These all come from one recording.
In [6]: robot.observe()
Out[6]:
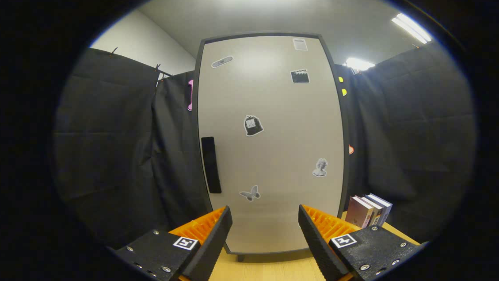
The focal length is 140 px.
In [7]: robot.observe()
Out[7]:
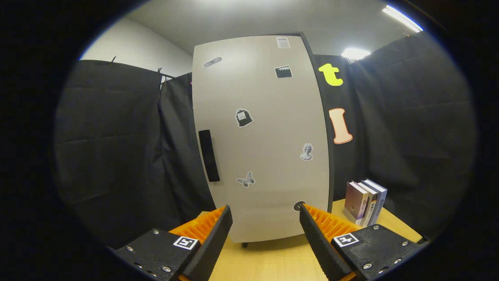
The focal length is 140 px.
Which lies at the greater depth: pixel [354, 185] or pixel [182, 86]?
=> pixel [182, 86]
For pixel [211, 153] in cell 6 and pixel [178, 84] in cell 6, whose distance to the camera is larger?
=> pixel [178, 84] in cell 6
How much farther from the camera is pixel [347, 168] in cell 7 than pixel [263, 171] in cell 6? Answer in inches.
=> 21.7
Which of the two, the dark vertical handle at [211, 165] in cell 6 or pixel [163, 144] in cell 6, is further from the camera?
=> pixel [163, 144] in cell 6
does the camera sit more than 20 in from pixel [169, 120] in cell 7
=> Yes
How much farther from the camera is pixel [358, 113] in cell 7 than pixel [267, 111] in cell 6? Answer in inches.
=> 21.8
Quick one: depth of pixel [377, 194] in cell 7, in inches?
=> 13.8
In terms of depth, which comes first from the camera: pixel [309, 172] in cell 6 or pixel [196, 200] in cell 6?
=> pixel [309, 172] in cell 6
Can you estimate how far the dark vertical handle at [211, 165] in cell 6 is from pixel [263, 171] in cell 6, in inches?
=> 4.5
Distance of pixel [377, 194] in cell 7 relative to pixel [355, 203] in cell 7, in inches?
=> 4.9
